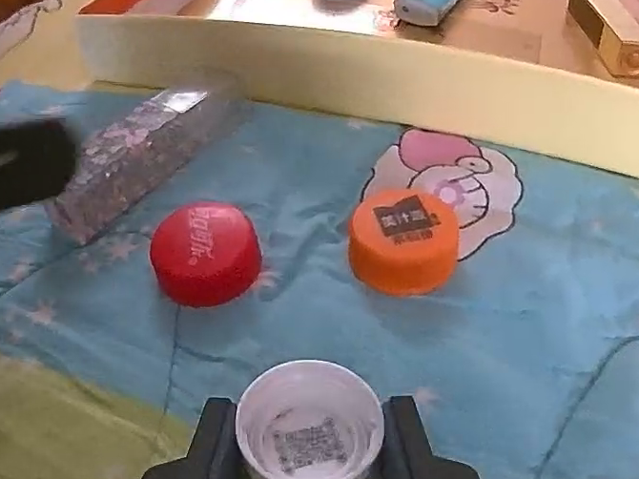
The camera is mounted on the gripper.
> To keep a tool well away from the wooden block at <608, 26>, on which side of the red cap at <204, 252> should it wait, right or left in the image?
left
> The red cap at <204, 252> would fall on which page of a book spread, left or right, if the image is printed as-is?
left
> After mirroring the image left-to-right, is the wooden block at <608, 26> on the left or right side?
left
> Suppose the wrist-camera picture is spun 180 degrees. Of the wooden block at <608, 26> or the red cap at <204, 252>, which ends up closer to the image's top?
the red cap
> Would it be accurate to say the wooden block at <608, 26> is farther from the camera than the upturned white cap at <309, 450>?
yes
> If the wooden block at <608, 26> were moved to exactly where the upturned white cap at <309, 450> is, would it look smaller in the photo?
no
